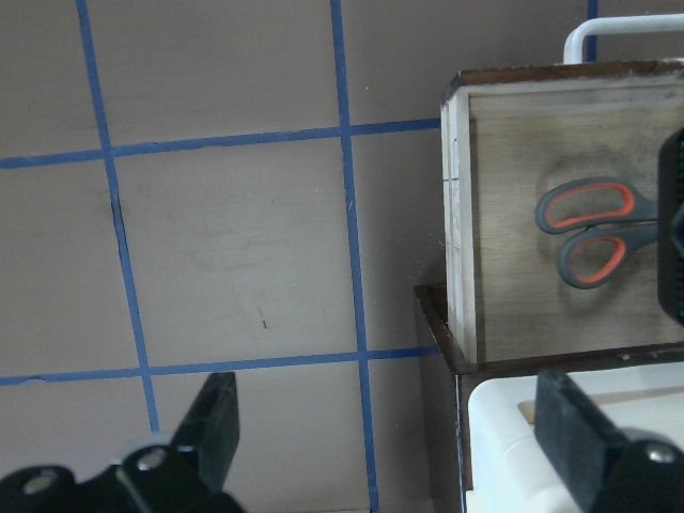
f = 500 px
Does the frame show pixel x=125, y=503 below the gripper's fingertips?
Yes.
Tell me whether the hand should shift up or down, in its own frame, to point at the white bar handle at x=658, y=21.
It's up.
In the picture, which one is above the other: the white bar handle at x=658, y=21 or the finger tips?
In the picture, the white bar handle at x=658, y=21 is above the finger tips.
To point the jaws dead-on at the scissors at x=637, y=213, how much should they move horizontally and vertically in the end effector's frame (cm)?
It's 20.1cm to the right and 2.5cm up in the gripper's frame.
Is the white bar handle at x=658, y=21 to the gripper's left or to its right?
Right, no doubt.
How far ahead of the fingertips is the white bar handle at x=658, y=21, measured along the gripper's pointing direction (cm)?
Around 21.9cm forward.
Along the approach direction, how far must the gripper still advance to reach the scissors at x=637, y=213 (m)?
Around 0.233m forward.
